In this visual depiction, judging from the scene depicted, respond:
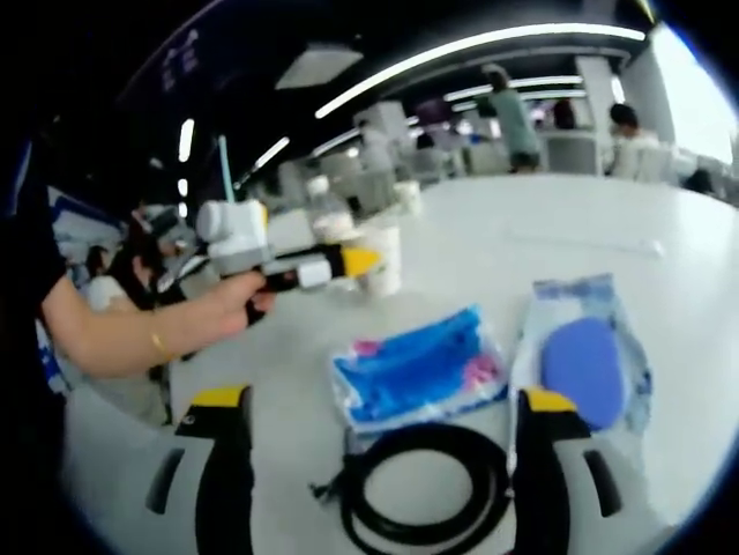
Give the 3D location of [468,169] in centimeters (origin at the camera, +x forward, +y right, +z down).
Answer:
(422.0, 173.6, -221.2)

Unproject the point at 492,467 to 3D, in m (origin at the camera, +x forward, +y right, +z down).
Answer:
(0.106, 0.069, 0.112)

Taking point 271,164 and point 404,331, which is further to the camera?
point 271,164

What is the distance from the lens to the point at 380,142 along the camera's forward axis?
2.982 m

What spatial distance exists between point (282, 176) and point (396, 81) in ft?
10.506

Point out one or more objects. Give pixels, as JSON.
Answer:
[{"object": "coiled cable", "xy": [425, 487]}]

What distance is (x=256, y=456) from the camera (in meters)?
0.162

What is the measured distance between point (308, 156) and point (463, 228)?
17.247 feet

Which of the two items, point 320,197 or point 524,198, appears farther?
point 524,198

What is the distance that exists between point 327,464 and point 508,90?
272.7cm

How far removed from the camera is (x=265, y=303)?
0.854 ft

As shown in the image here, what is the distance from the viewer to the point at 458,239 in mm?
424

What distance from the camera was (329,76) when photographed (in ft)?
8.151

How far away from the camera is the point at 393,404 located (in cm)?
17.8

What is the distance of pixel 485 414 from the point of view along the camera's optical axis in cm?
14.9

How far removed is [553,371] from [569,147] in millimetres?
1647

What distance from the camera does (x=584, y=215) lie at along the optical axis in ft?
1.148

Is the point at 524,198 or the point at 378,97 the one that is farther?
the point at 378,97
